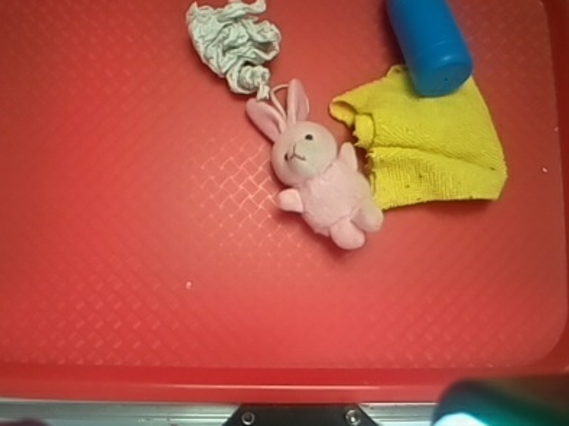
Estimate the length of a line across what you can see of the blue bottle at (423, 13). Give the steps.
Real span ≈ 3.3 cm
Edges: (392, 25), (448, 5)
Apparent span = √((448 - 392)² + (25 - 5)²) = 59 px
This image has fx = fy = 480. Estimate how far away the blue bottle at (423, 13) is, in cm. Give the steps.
Distance from the camera = focal length × real span / apparent span = 480 × 3.3 / 59 = 26.8 cm
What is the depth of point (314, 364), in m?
0.282
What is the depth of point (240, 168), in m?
0.287
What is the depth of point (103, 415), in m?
0.279
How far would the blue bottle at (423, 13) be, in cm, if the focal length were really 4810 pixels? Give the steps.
Distance from the camera = focal length × real span / apparent span = 4810 × 3.3 / 59 = 269.0 cm
